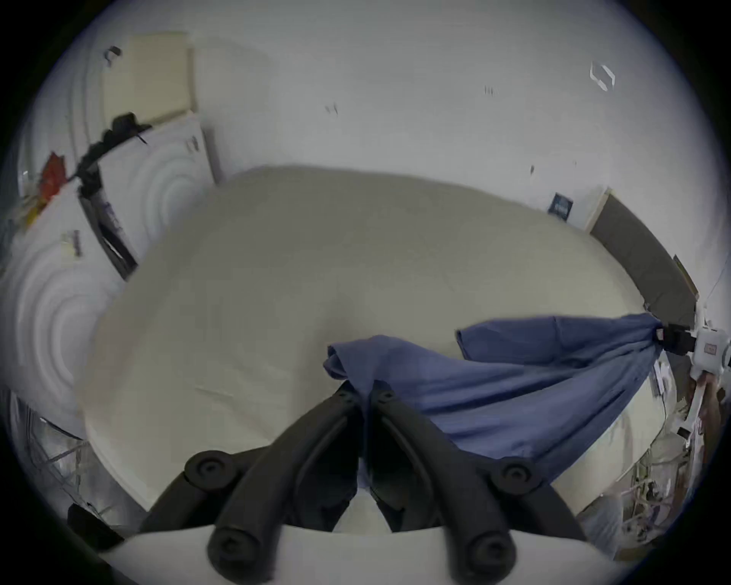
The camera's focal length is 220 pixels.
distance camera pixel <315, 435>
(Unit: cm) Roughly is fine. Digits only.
6
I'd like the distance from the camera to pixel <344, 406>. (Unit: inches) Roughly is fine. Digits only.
3
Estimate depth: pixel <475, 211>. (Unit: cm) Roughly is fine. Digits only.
65
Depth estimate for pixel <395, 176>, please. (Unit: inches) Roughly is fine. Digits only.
32
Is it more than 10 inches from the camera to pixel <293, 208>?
Yes.
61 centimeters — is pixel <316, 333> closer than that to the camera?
Yes.
